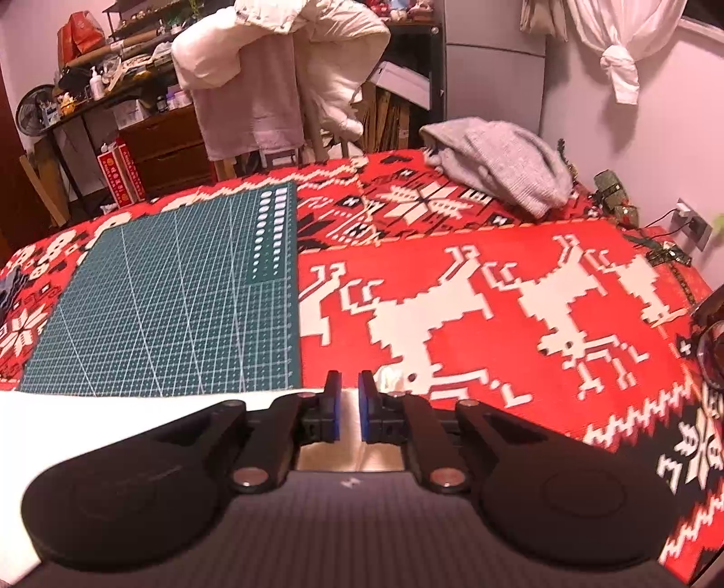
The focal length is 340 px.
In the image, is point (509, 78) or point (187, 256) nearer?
point (187, 256)

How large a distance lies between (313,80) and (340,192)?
551 millimetres

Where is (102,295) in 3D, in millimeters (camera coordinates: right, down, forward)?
(-260, -2, 285)

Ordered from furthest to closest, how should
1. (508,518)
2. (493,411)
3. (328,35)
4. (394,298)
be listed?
(328,35) > (394,298) > (493,411) > (508,518)

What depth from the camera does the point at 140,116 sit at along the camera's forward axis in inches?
51.06

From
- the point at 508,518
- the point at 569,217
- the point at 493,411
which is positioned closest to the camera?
the point at 508,518

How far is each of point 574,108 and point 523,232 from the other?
4.570ft

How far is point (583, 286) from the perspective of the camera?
22.8 cm

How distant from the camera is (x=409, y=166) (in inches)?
16.07

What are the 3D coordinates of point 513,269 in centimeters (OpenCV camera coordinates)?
(13.4, -2.3, 25.2)

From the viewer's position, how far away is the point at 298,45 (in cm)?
63.6

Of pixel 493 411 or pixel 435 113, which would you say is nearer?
pixel 493 411

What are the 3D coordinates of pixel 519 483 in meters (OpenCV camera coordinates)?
(0.030, 0.033, 0.048)

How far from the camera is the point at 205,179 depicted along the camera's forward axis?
155.6 centimetres

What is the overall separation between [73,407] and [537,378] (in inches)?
12.70

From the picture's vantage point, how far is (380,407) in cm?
9.7

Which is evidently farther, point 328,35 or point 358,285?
point 328,35

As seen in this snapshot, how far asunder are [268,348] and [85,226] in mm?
470

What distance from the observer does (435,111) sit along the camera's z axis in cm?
131.0

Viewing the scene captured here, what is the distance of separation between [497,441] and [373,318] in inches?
6.68

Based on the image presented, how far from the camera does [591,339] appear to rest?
19.2cm

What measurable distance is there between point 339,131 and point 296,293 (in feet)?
2.299

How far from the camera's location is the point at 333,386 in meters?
0.112
